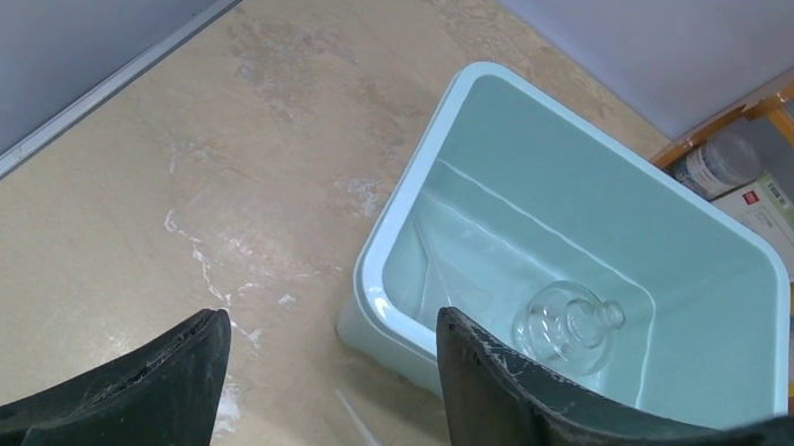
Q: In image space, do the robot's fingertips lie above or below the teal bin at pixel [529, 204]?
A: below
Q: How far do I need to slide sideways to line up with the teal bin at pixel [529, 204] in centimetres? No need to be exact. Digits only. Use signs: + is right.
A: 16
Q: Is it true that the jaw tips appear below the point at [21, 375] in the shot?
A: no
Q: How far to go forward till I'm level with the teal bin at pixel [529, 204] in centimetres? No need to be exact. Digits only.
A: 23
